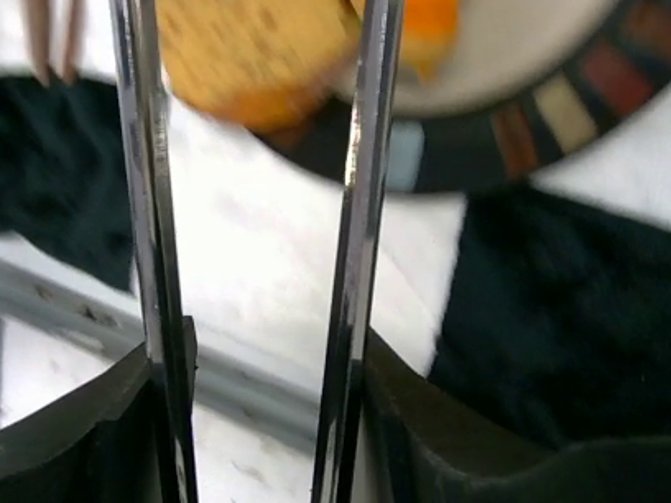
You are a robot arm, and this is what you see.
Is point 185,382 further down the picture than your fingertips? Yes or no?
yes
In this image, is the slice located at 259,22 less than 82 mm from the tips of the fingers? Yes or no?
no
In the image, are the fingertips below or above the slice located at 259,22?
below
